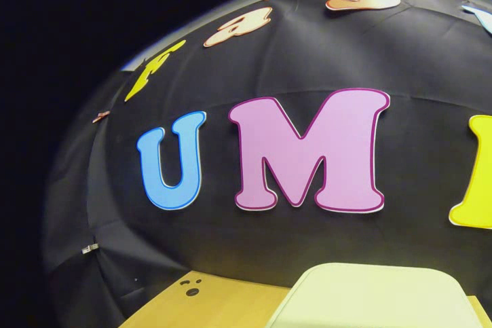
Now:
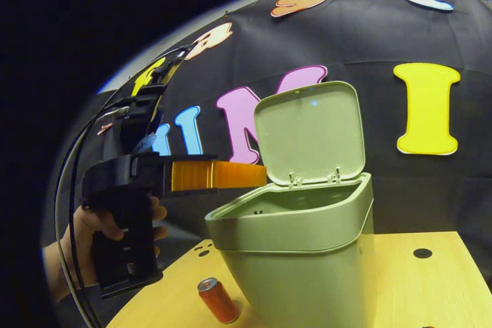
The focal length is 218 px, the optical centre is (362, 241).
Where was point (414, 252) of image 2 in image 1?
hidden
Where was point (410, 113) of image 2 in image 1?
[472, 179]
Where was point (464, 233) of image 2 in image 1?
[483, 298]
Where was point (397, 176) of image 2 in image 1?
[438, 245]
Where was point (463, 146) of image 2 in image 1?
out of view
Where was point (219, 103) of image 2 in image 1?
[233, 114]
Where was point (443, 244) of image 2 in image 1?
hidden
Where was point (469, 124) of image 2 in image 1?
out of view
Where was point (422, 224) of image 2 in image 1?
hidden
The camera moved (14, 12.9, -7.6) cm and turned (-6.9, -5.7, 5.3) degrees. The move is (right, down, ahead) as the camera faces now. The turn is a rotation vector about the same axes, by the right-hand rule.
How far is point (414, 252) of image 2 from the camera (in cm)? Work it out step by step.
Match in image 1: hidden, so can't triangulate
Estimated depth ≈ 61.0 cm
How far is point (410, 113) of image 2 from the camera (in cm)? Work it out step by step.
Match in image 1: (472, 179)
Lens distortion: too large to triangulate
Estimated depth ≈ 43.4 cm
